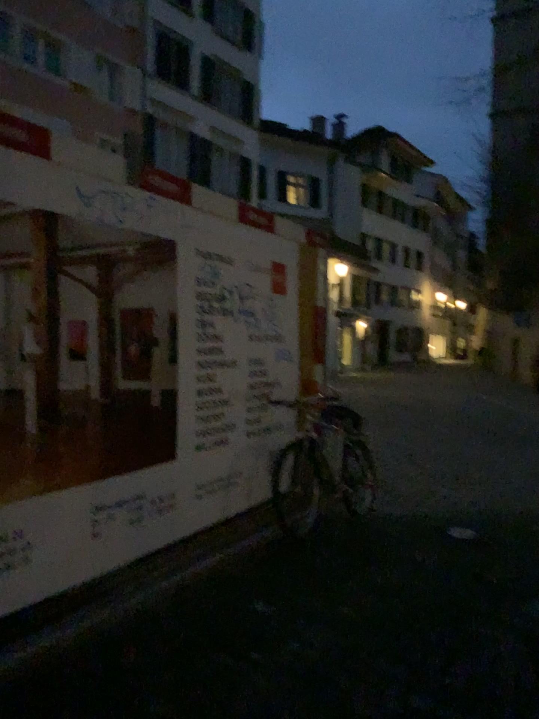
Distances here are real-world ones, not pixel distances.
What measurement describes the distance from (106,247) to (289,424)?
7.10 feet

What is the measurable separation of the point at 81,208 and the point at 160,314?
0.75 metres

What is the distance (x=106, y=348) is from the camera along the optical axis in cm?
301

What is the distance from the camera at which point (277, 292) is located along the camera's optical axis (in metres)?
4.45

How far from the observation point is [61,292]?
9.14 feet

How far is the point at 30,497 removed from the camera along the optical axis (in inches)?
104

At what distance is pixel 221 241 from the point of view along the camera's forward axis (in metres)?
3.87

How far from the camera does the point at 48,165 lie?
2.72 metres

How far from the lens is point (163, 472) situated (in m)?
3.38

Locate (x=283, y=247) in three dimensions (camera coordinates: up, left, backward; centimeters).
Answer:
(79, -11, -448)

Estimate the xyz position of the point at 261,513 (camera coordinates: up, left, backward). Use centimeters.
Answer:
(-119, 5, -437)

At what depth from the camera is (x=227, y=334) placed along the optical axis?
13.1 feet

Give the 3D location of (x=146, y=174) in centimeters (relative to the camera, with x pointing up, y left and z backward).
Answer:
(100, 69, -337)

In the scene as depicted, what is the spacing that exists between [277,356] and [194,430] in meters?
1.07

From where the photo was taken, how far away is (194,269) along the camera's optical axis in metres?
3.66

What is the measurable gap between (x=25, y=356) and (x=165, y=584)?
145cm
